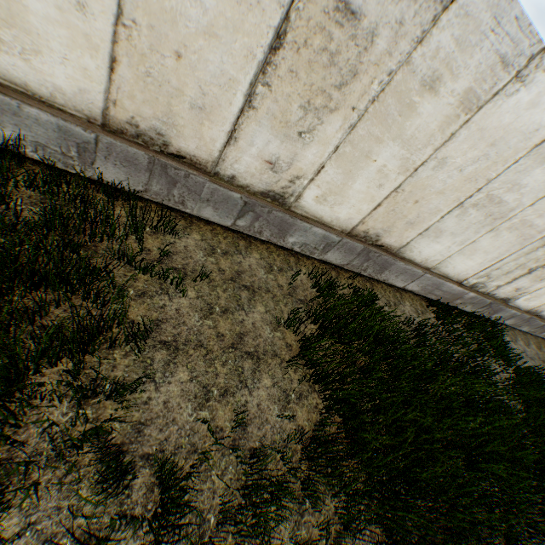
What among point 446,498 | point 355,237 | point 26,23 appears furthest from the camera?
point 355,237

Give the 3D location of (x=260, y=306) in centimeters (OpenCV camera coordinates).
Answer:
(-18, 48, 388)

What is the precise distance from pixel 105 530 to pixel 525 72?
569 cm

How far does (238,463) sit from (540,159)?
5521 mm

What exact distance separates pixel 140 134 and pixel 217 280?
1.93 metres

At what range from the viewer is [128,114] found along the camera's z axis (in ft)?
9.50

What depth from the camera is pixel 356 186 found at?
393cm

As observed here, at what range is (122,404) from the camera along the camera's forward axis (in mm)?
2340

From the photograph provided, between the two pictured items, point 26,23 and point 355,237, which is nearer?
point 26,23

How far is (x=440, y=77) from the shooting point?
292 cm

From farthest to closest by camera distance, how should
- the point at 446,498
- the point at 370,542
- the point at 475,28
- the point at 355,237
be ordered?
the point at 355,237 → the point at 446,498 → the point at 370,542 → the point at 475,28

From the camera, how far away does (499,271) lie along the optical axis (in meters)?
6.15

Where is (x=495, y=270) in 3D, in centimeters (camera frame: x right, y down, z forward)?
(499, -5, 610)

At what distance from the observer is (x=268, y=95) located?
2.89m

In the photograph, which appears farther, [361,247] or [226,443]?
[361,247]

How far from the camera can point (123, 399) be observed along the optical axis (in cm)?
240

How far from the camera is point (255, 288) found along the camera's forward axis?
404cm

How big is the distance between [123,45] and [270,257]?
310 centimetres

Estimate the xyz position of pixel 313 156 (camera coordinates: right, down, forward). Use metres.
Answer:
(0.53, -1.49, 3.48)

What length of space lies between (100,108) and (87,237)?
1.37 meters

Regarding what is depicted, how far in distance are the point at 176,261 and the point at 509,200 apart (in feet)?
17.4

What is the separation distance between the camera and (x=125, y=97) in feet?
9.09

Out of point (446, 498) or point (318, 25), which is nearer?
point (318, 25)
